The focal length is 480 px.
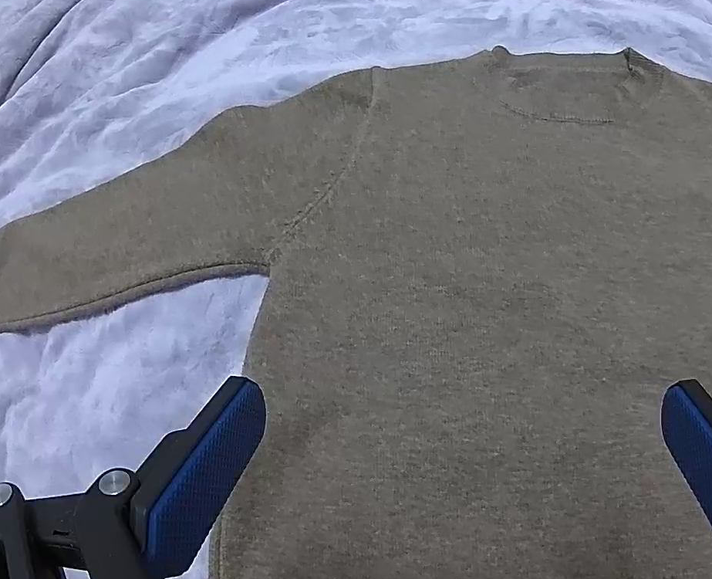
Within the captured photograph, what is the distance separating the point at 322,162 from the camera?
1.087 feet

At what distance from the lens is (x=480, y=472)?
20.4 centimetres

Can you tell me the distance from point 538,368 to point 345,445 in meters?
0.10

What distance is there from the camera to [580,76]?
1.089ft

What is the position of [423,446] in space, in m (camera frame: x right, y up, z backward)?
(0.030, -0.075, -0.217)

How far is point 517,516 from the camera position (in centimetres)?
18.9

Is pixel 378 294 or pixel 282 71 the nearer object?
pixel 378 294

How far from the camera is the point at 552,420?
207 mm

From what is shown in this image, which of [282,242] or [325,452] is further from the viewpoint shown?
[282,242]

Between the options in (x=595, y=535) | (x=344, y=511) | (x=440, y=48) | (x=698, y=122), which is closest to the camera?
(x=595, y=535)

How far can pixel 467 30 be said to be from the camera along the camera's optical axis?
1.275ft

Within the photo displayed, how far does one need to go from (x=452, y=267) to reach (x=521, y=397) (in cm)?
8.7

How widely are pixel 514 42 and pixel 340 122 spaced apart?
0.18 m

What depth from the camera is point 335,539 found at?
205mm

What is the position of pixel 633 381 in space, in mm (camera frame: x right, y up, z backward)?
(135, -50, -205)

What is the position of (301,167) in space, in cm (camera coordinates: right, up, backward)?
(-4.1, 8.5, -33.2)

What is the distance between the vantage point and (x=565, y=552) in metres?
0.17

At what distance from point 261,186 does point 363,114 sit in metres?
0.10

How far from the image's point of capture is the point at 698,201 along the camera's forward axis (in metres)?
0.26

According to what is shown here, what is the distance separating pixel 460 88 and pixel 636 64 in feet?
0.52

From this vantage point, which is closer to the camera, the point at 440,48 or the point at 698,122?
the point at 698,122

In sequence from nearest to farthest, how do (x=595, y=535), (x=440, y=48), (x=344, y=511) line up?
1. (x=595, y=535)
2. (x=344, y=511)
3. (x=440, y=48)

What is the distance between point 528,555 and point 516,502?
0.03 metres
